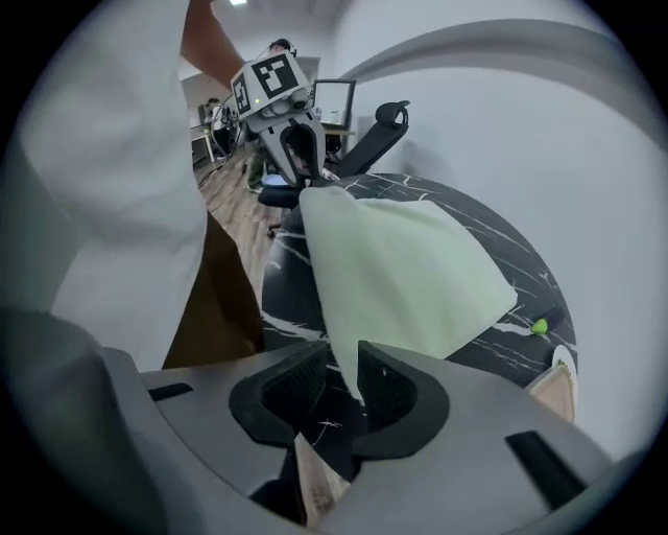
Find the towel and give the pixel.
<402, 283>
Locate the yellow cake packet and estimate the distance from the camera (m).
no yellow cake packet visible
